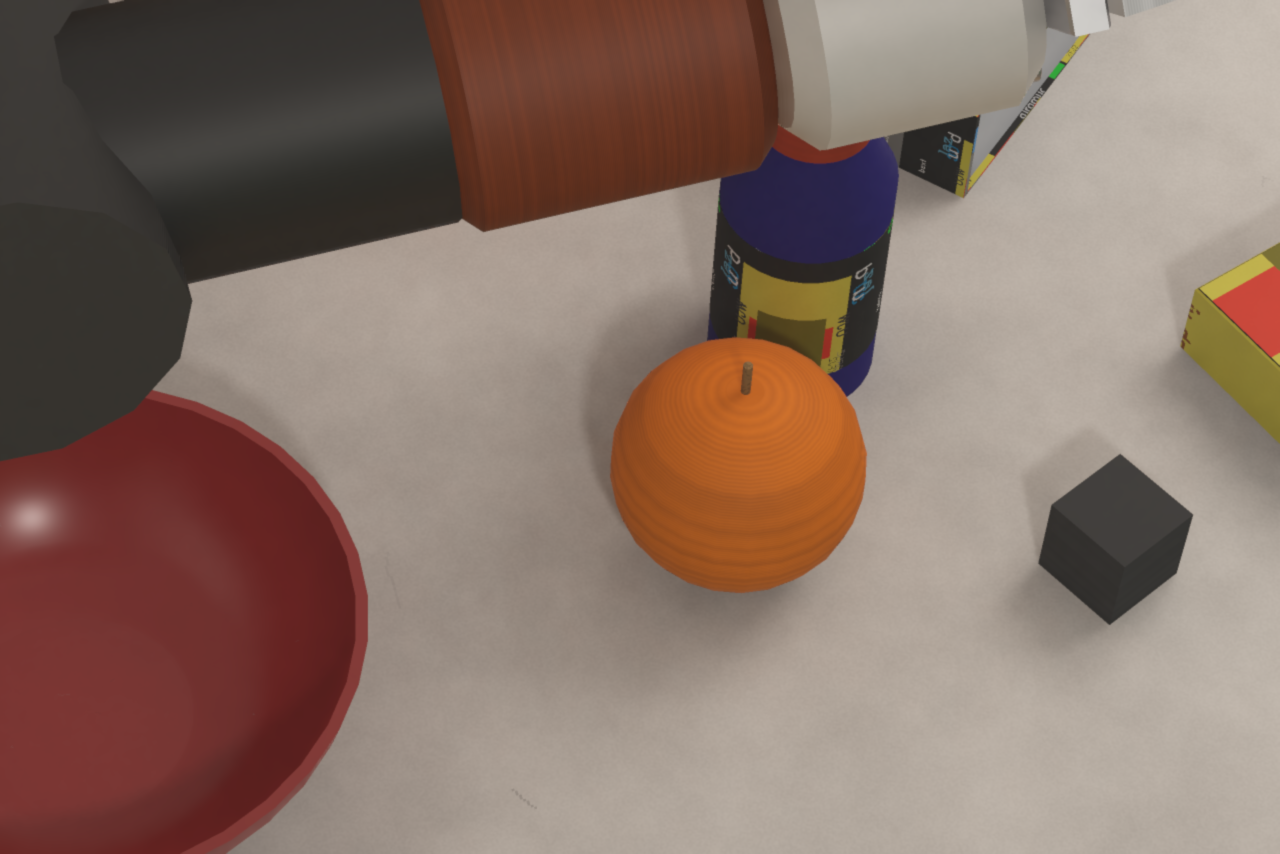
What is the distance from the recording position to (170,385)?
35.15 inches

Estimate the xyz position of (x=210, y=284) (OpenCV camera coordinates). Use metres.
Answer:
(-0.120, -0.040, 0.916)

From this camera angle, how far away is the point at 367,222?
48.0 centimetres

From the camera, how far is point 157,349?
47.6 centimetres

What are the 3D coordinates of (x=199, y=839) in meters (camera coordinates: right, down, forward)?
(-0.106, 0.099, 0.788)

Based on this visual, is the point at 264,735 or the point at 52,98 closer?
the point at 52,98

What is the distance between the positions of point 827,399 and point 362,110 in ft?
1.220

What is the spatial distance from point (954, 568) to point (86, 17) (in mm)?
432

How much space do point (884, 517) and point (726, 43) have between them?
0.413 m

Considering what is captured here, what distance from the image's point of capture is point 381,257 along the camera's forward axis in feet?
3.032

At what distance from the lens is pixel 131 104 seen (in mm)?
465

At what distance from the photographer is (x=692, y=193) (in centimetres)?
94.3

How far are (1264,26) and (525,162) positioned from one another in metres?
0.565

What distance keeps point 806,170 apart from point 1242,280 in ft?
0.462

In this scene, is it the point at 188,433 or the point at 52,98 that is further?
the point at 188,433

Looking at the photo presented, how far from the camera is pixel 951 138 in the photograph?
0.932 metres

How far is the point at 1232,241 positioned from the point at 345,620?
0.294 metres

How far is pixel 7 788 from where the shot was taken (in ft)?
2.650

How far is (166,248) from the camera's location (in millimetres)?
460

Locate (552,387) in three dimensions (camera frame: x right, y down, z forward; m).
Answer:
(-0.024, -0.011, 0.897)
